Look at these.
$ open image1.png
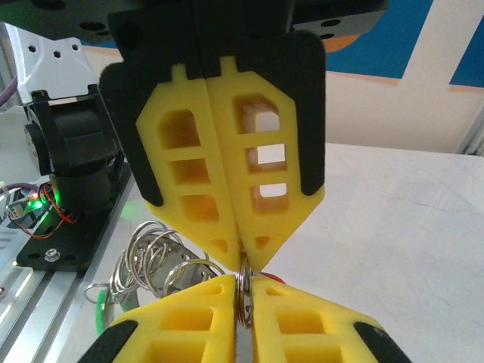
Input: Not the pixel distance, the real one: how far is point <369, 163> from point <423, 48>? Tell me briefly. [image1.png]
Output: ~26.0 centimetres
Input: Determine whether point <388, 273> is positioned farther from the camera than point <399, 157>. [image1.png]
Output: No
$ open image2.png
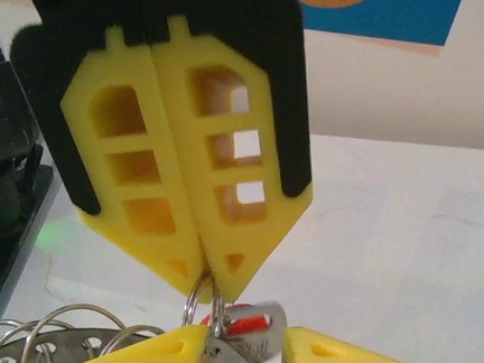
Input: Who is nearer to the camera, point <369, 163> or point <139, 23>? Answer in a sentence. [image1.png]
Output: Point <139, 23> is nearer the lens.
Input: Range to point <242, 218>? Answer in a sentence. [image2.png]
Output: I'd estimate 9.4 centimetres.
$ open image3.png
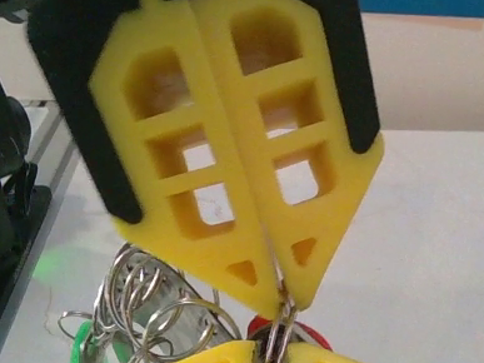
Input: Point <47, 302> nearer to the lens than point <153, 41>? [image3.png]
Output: No
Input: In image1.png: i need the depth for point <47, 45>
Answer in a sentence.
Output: The camera is 26.1 centimetres from point <47, 45>.
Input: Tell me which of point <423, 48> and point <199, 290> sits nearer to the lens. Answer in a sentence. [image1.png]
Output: Point <199, 290> is the nearer one.
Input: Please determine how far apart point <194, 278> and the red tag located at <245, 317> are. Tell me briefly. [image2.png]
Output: About 1.9 centimetres.
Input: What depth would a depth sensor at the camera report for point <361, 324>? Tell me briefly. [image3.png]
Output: 33.9 centimetres from the camera.
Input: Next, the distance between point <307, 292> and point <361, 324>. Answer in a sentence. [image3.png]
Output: The distance is about 26.5 centimetres.
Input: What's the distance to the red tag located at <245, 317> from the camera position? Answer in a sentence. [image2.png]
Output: The camera is 11.0 centimetres from the red tag located at <245, 317>.
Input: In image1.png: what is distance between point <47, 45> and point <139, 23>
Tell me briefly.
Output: About 26.0 centimetres.
